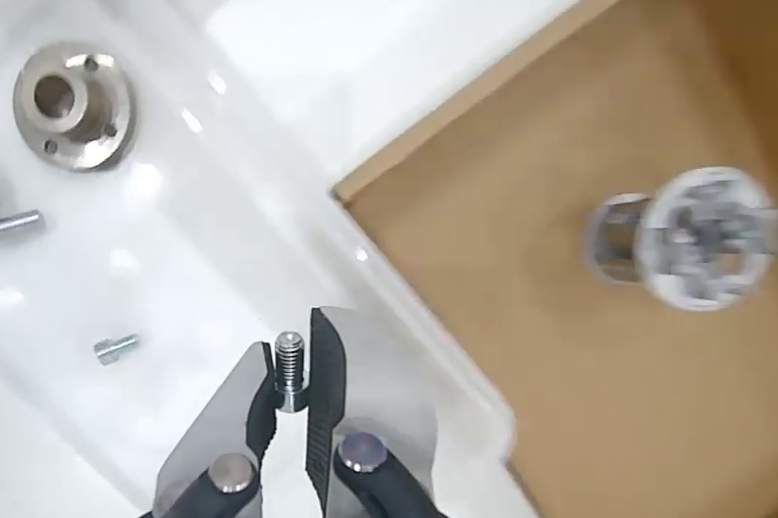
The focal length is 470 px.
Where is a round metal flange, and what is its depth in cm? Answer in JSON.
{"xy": [71, 96], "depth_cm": 21.6}
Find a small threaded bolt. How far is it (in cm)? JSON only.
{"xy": [288, 348], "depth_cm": 11.4}
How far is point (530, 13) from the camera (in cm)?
22.0
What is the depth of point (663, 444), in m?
0.262
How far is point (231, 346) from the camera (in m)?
0.248
